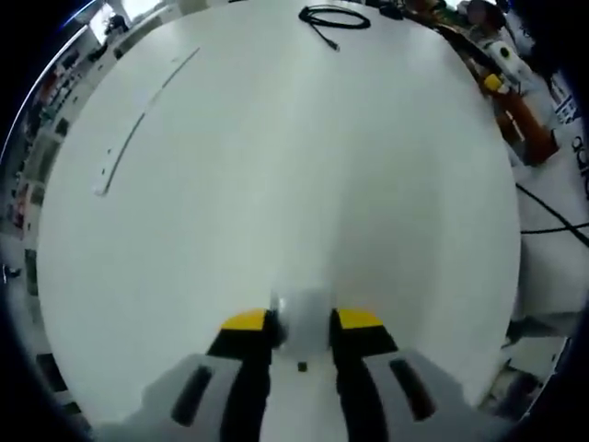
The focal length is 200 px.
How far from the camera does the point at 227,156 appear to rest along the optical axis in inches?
6.34

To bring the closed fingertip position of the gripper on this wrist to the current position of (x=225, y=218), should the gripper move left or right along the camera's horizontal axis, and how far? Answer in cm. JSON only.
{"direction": "left", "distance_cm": 5.7}

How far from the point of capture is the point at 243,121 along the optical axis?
6.65 inches

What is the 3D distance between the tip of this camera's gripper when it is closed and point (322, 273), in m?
0.028

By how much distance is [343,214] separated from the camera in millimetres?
147

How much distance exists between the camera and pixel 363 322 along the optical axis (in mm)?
85

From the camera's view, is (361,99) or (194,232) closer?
(194,232)

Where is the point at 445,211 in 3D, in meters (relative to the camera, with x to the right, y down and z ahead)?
(0.140, -0.009, 0.145)

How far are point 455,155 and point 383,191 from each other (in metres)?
0.118

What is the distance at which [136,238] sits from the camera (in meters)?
0.149

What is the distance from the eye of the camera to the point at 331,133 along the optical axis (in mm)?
162

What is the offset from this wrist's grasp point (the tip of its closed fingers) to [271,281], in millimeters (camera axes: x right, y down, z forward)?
(-18, -6, 15)

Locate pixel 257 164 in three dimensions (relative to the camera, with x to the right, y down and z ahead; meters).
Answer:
(-0.035, -0.048, 0.158)

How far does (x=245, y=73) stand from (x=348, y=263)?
24.8 cm

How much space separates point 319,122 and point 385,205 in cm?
9.6

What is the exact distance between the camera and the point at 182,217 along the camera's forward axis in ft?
0.495

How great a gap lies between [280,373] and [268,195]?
145mm

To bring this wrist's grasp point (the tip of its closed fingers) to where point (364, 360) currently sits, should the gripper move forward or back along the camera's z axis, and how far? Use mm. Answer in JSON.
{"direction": "back", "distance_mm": 66}

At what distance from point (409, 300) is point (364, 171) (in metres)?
0.115

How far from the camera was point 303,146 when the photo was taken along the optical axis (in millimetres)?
160

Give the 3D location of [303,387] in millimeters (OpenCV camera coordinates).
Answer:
(4, 135, 115)

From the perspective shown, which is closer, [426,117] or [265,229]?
[265,229]

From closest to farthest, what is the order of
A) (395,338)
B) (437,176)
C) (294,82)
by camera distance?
(395,338), (437,176), (294,82)

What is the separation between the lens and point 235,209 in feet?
0.495

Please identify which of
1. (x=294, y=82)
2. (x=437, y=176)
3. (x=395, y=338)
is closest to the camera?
(x=395, y=338)

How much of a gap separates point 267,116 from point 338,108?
0.071 m

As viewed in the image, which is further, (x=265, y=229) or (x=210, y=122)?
(x=210, y=122)
